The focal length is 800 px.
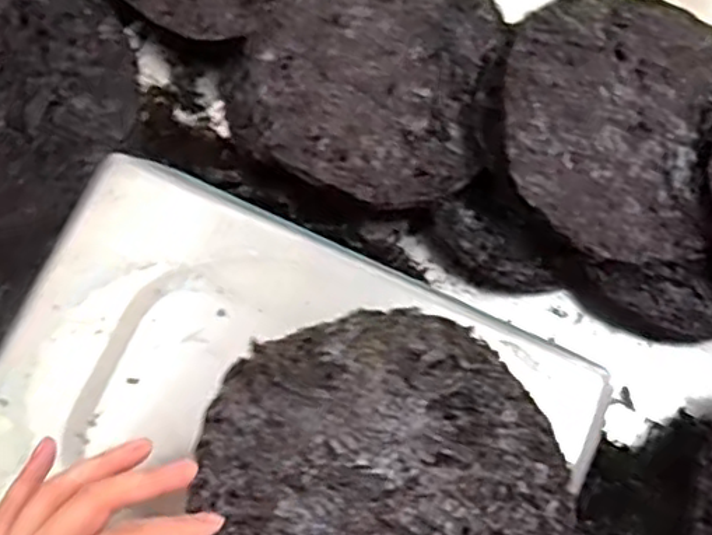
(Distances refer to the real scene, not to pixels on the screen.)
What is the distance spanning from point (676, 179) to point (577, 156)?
0.077 m

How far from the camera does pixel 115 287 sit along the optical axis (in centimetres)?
46.0

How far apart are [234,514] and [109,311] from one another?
0.453ft

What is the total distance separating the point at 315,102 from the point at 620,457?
1.166 ft

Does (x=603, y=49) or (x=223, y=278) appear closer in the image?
(x=223, y=278)

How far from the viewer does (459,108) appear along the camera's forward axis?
61.1 cm

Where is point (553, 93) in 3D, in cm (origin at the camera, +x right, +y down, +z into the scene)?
(14.3, -12.5, 59.1)

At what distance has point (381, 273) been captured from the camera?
473 mm

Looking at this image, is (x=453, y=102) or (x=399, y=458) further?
(x=453, y=102)

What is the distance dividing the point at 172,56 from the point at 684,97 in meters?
0.412

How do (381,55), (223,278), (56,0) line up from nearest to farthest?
(223,278)
(56,0)
(381,55)

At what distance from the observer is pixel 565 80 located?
594 millimetres

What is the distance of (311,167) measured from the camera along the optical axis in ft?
1.948

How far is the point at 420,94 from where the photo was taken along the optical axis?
24.20 inches

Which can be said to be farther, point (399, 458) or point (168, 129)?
point (168, 129)

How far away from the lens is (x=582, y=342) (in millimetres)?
634

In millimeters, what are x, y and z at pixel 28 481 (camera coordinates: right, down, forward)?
(-155, 101, 371)

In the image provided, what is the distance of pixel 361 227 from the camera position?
64.7 cm

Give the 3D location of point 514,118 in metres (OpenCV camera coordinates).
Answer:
(0.112, -0.105, 0.580)

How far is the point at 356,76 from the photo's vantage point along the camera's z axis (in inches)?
24.19

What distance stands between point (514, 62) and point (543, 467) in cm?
30.5

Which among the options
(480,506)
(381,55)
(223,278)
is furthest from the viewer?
(381,55)

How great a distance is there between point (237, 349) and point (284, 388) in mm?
41
